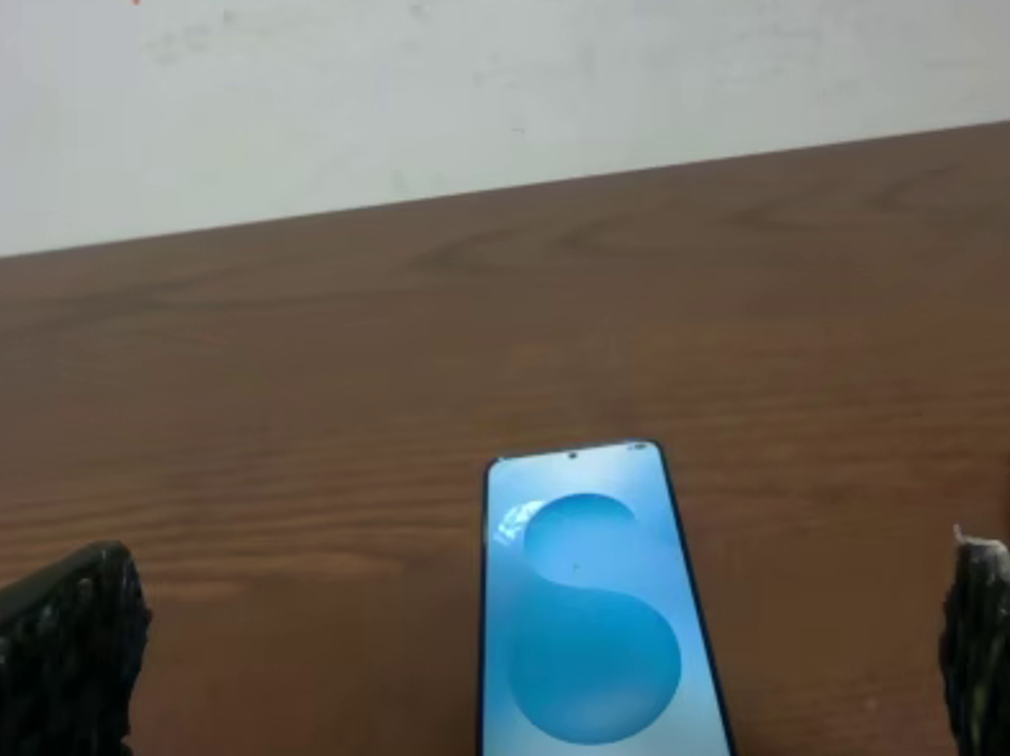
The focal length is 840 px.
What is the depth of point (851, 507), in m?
0.321
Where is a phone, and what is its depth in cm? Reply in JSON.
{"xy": [600, 698], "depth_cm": 25.5}
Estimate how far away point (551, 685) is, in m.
0.261
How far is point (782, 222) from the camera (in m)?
0.526
